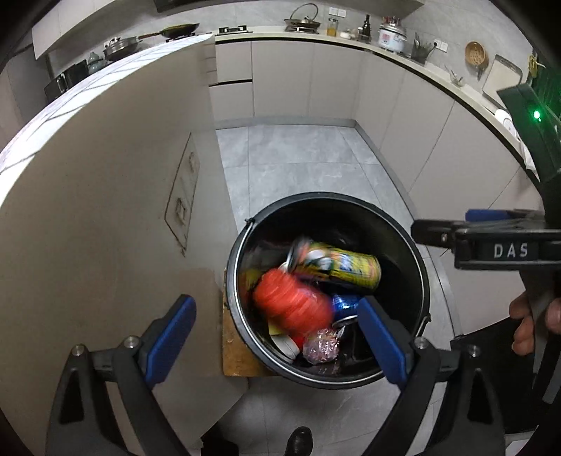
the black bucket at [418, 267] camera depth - 229mm
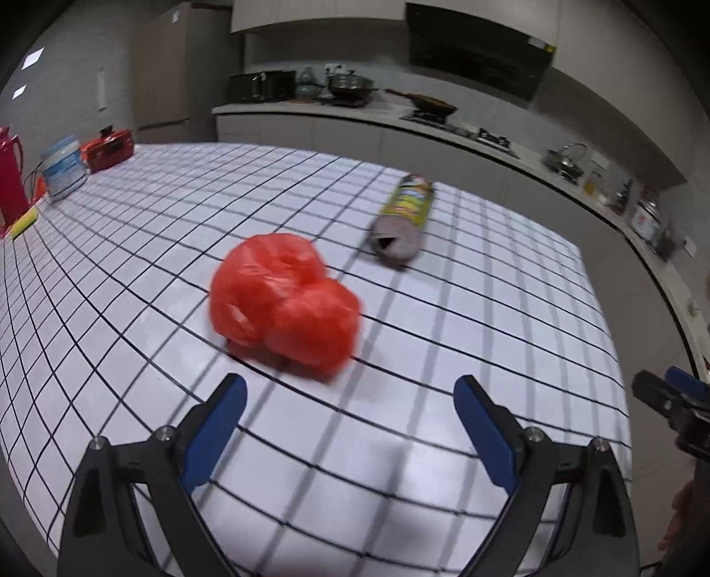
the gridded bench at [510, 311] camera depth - 221mm
